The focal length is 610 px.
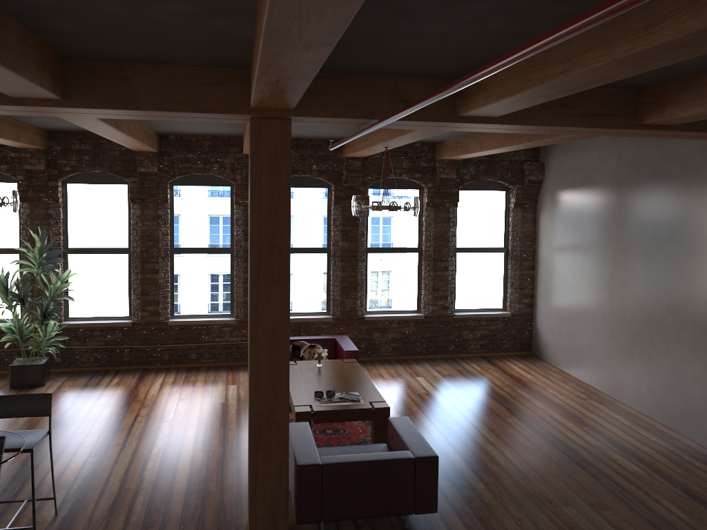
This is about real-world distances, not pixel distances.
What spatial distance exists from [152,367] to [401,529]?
17.6 feet

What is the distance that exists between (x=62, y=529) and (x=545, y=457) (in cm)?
432

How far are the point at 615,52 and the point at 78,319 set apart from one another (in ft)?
27.3

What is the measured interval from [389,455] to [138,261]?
556 centimetres

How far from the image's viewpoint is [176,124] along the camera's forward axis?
750 cm

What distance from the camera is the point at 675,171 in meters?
6.77

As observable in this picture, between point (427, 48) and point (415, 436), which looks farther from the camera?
point (415, 436)

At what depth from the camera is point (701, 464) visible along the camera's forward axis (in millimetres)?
5920

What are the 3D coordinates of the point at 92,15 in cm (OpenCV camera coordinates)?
(-126, -107, 295)

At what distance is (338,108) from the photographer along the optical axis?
4.27 m

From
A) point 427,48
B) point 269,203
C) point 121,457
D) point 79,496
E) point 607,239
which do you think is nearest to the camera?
point 427,48

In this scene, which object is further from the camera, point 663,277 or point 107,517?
point 663,277

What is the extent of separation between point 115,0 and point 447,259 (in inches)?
297

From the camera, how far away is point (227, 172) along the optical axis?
891cm

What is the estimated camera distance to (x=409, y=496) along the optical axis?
457 cm

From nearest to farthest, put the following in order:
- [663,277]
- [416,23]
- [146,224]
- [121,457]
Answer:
[416,23] → [121,457] → [663,277] → [146,224]

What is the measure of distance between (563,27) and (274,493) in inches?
153

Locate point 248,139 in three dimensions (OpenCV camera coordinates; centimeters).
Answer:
(-111, -103, 648)

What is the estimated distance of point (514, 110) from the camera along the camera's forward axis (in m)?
4.05

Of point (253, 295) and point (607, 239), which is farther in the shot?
point (607, 239)

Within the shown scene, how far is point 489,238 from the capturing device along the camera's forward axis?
9.99 meters

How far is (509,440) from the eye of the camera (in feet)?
21.1

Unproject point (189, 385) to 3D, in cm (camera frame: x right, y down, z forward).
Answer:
(-218, 198, 814)
